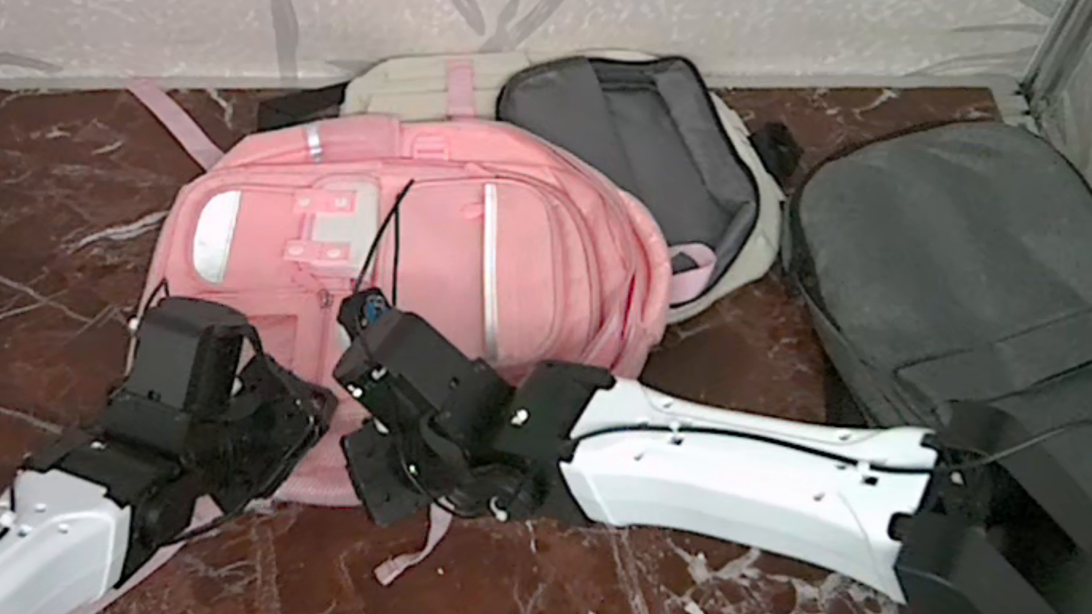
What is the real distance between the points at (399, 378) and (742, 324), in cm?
48.7
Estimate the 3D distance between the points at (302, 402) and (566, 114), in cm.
50.5
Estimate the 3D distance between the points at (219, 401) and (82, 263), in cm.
43.3
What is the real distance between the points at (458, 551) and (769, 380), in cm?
31.2
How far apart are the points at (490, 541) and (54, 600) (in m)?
0.43
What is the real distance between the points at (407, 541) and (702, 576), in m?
0.23
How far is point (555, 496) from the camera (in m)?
0.62
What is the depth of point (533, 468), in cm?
61.1
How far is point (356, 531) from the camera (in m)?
0.92
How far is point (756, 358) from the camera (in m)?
1.03
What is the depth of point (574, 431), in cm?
60.9
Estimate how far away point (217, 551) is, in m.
0.91
